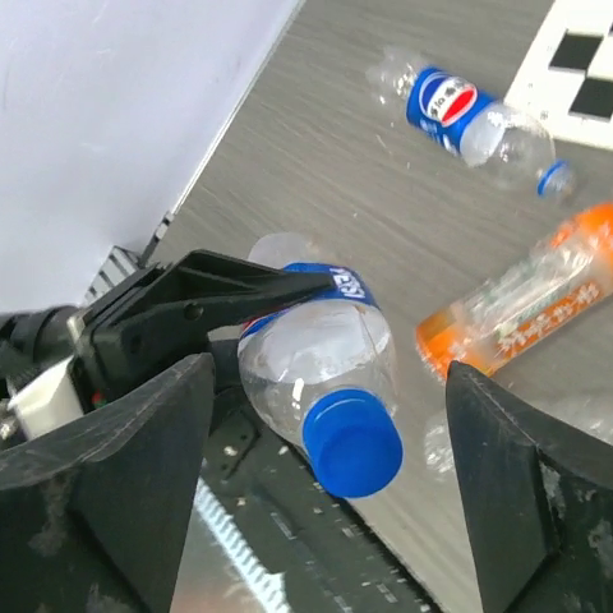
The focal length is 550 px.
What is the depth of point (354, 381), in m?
0.21
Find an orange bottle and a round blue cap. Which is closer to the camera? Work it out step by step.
Orange bottle: pixel (595, 256), depth: about 37.0 cm
Round blue cap: pixel (348, 431), depth: about 17.1 cm
Compare the depths: 17.1 < 37.0
Answer: round blue cap
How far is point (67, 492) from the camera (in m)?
0.07
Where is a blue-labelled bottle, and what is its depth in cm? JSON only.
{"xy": [479, 128], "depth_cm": 45.1}
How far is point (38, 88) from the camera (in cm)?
64.2
